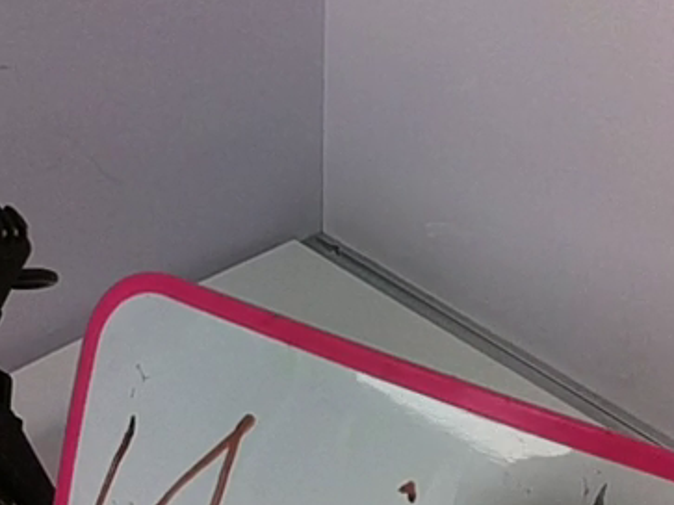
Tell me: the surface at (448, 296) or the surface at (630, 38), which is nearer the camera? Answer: The surface at (630, 38)
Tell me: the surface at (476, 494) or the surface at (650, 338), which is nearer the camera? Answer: The surface at (476, 494)
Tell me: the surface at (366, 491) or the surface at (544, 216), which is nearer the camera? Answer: The surface at (366, 491)
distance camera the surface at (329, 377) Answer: 14.7 centimetres
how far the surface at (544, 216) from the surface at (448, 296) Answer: 15.6 centimetres
